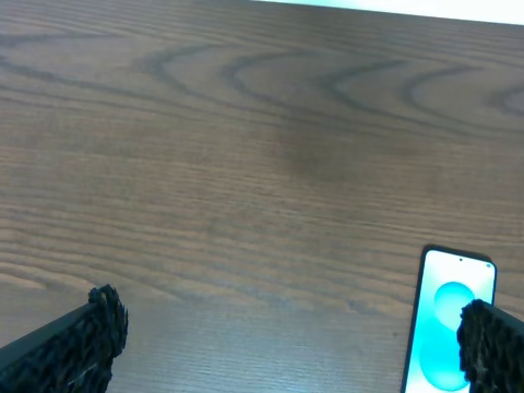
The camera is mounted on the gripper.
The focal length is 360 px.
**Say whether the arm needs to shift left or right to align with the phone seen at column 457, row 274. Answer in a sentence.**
To center on the phone seen at column 457, row 274, the arm must translate right.

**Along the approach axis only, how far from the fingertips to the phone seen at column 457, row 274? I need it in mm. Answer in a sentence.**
Along the tool axis, the phone seen at column 457, row 274 sits beyond the tool tip by 214 mm.

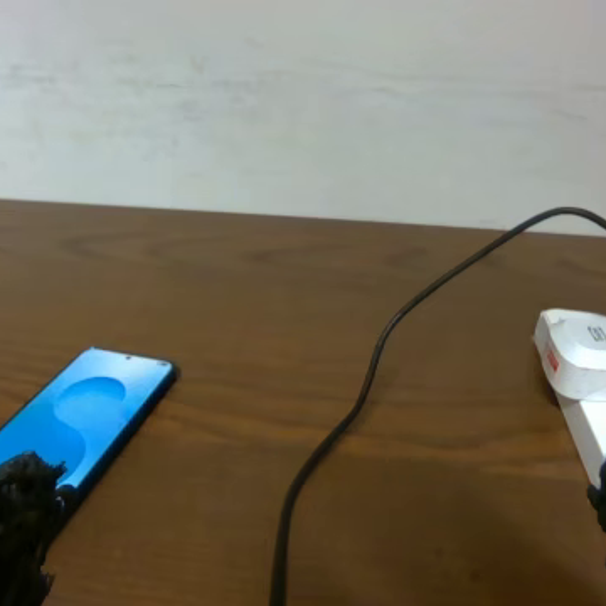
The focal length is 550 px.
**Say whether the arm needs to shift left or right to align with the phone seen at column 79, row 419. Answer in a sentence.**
To center on the phone seen at column 79, row 419, the arm must translate left.

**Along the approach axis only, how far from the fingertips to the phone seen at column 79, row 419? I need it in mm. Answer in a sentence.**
Along the tool axis, the phone seen at column 79, row 419 sits beyond the tool tip by 195 mm.

